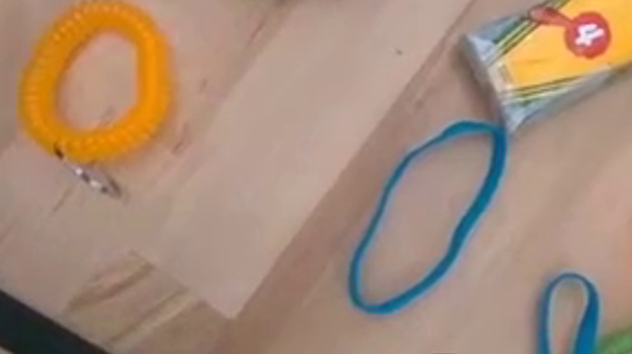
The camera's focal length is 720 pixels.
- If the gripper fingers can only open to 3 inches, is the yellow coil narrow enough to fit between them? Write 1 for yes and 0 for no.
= 1
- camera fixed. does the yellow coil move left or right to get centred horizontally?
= right
